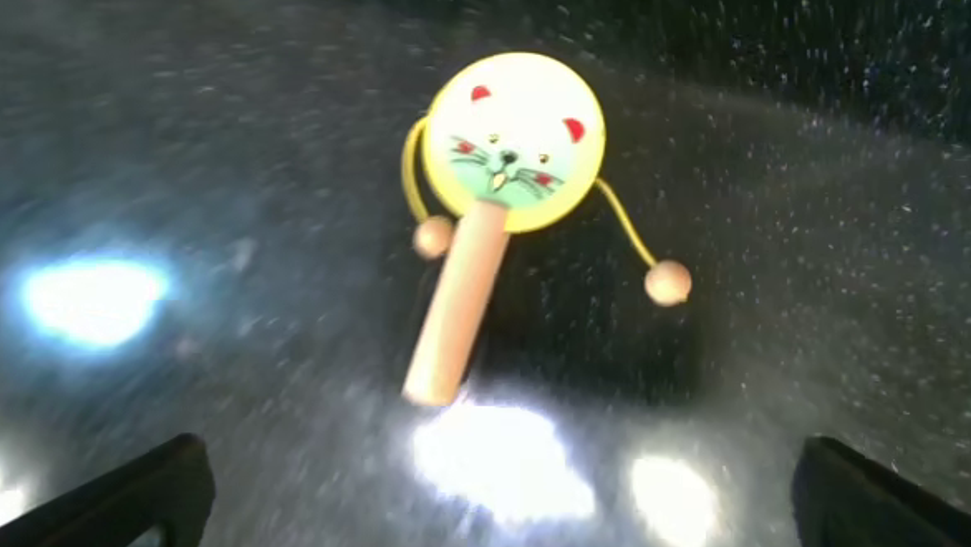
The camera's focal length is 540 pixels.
Out of reach or not: with a 1 inch straight-line reach from the fingertips, is the cat-face rattle at [501, 164] out of reach?
Yes
Does the rattle drum at [492, 214] lie more than 0.6 inches from the gripper's line of approach?
Yes
